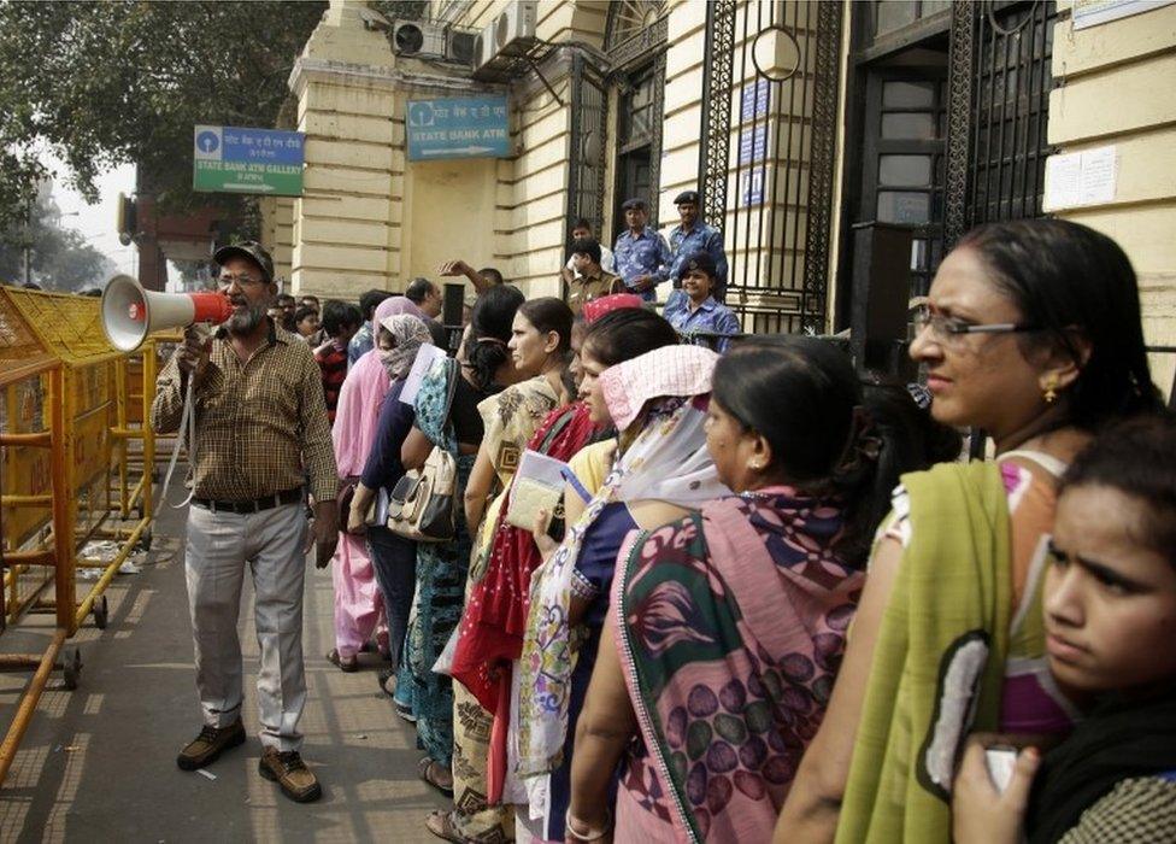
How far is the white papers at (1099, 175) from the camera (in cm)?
634.4
